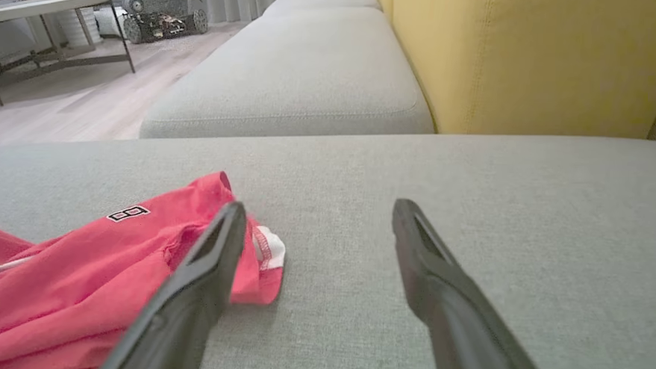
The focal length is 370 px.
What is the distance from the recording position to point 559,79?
1.741 feet

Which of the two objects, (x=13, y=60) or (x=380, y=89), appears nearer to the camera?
(x=380, y=89)

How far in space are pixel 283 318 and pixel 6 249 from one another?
8.17 inches

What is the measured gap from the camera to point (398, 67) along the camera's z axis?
815 millimetres

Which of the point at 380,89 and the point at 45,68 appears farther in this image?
the point at 45,68

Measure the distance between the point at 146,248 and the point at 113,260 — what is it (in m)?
0.021

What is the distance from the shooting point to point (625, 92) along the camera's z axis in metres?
0.538

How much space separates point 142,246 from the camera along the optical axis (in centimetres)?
24.3

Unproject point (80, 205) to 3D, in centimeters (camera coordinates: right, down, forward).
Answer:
(-24.9, 2.1, 35.8)

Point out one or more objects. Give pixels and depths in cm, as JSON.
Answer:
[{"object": "shorts", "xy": [22, 302], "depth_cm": 21.7}]

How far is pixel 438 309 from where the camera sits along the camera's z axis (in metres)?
0.078

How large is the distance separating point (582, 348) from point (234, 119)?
1.917 feet

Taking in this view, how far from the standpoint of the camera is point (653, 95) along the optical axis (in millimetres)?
542

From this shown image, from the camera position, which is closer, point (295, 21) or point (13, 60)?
point (295, 21)

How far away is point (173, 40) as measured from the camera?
302.6cm

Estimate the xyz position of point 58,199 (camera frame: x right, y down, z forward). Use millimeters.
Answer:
(-284, 16, 373)

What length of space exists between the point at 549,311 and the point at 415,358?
9.4 centimetres

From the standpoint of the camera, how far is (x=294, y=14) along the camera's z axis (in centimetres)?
135.3
